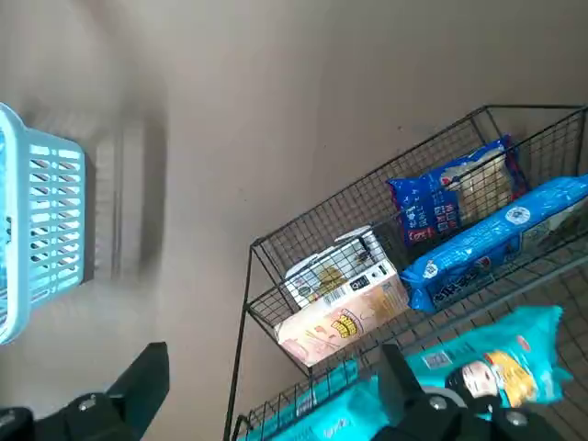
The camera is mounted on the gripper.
1. Given 0.3 m, is pixel <141, 213> nearer the camera than that?
[A] No
[B] Yes
[A] No
2. I'd like to know which is nearer the camera: pixel <158, 328> or pixel <439, 48>.
[A] pixel <158, 328>
[B] pixel <439, 48>
[B] pixel <439, 48>
3. At what distance from the camera does pixel <135, 215> appear?
[A] 1.27 m
[B] 0.61 m
[B] 0.61 m
4. Could you estimate how far pixel <208, 47> is from the camera?
[A] 0.86 m
[B] 0.57 m
[C] 0.38 m
[D] 0.25 m
[B] 0.57 m
5. What is the depth value of pixel <200, 271>?
[A] 1.30 m
[B] 0.61 m
[C] 0.29 m
[D] 0.14 m
[B] 0.61 m
